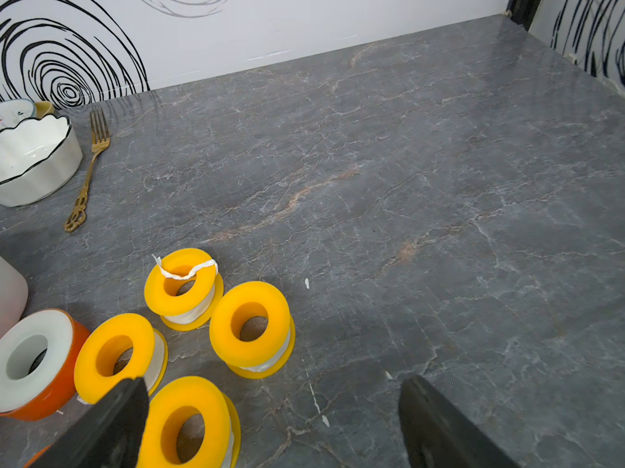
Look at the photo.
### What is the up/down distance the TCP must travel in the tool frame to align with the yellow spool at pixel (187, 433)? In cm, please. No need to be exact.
11 cm down

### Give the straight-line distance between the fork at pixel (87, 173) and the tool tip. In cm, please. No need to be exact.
40 cm

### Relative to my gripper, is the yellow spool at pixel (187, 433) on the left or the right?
left

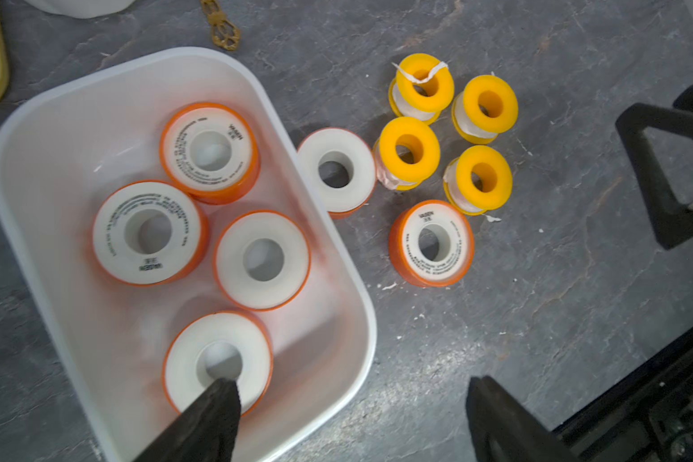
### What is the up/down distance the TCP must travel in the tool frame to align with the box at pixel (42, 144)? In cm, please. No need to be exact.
4 cm up

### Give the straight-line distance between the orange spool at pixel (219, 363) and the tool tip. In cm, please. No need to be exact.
18 cm

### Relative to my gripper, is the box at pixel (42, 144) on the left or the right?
left

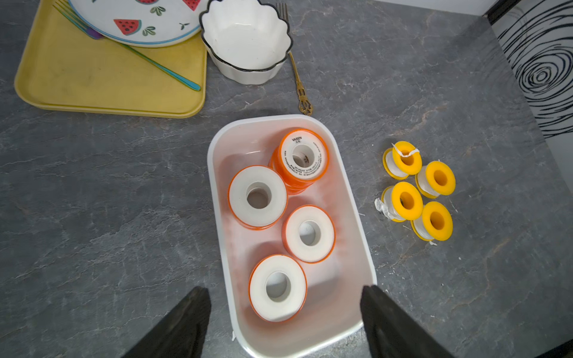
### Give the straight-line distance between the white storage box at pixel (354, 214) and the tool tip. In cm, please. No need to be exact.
17 cm

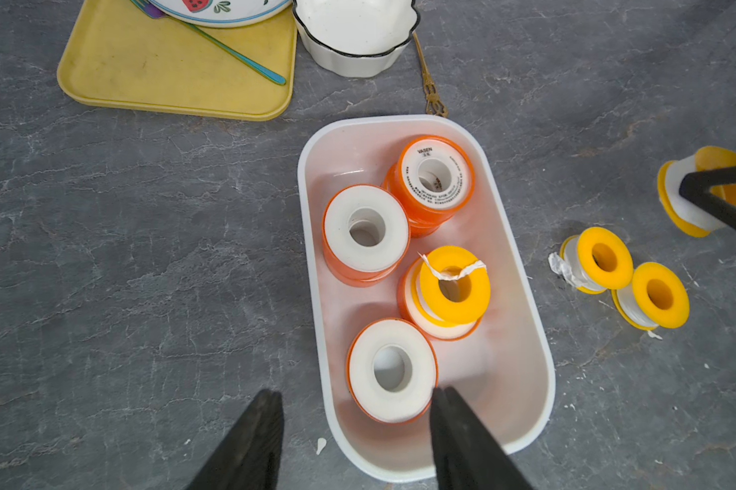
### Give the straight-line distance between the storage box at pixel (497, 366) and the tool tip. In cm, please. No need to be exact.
24 cm

